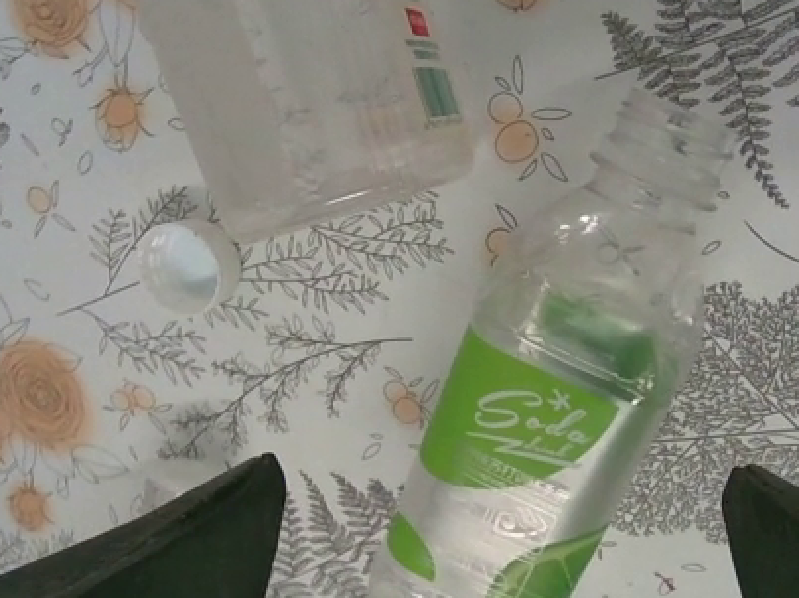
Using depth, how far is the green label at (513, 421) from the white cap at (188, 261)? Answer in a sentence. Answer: The segment joining the green label at (513, 421) and the white cap at (188, 261) has a length of 13.5 cm.
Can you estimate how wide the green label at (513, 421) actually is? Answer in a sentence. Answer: The green label at (513, 421) is roughly 3.6 cm across.
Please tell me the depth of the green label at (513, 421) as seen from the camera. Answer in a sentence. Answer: From the viewpoint of this photo, the green label at (513, 421) is 18.9 cm away.
